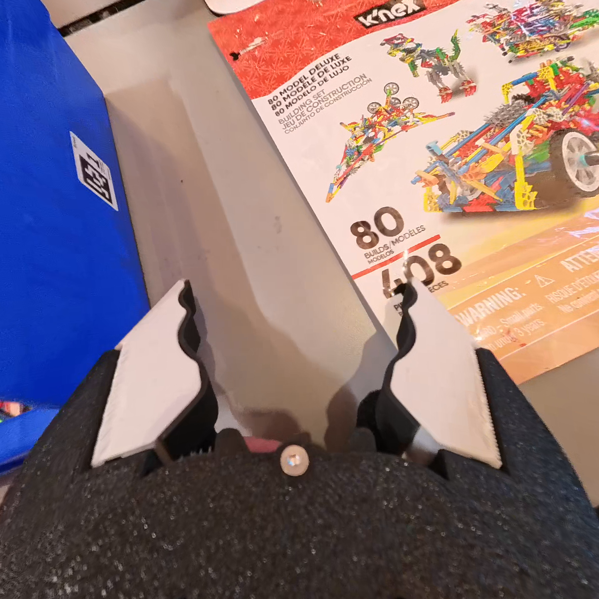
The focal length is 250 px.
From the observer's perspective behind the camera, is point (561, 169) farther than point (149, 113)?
No

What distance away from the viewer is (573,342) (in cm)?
13.1

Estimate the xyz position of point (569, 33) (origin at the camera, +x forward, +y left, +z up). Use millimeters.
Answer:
(171, -184, 181)

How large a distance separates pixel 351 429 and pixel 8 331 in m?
0.141

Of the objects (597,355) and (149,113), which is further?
(149,113)

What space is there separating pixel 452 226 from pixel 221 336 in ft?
0.513

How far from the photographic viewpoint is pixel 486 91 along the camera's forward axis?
0.169 m

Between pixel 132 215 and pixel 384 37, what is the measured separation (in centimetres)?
23.4

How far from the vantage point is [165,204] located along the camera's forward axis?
189mm

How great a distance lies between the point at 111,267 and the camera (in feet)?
0.450

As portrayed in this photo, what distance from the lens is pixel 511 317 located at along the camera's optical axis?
0.453 feet

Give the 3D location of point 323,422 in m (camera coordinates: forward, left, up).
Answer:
(0.136, -0.013, -0.067)

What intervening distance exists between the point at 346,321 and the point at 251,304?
60 mm

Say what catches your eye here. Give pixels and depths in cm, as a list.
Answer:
- blue bin (55, 194): 11.6 cm
- flat printed plastic bag (421, 155): 16.4 cm

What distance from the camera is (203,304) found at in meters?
0.164

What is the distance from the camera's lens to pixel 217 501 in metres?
0.045

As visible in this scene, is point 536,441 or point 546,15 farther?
point 546,15

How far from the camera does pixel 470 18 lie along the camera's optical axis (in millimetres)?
186
